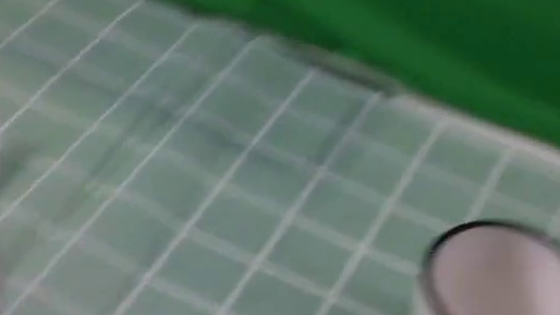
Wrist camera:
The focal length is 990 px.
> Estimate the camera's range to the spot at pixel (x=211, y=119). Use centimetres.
Maybe 63cm.
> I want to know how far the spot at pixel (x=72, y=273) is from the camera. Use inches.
21in from the camera.
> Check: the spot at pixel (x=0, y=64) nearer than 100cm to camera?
Yes
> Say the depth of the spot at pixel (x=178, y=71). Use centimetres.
66cm, roughly.
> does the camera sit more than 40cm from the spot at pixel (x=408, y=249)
Yes
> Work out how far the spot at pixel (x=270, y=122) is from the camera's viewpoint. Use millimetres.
630mm.
